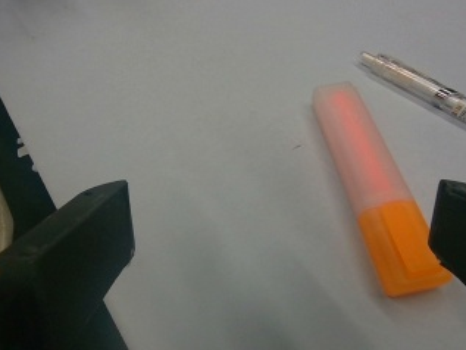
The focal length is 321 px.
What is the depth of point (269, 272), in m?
0.143
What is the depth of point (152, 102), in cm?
20.2
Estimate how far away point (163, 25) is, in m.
0.244
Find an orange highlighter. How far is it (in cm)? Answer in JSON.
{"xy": [378, 190], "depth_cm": 14.7}
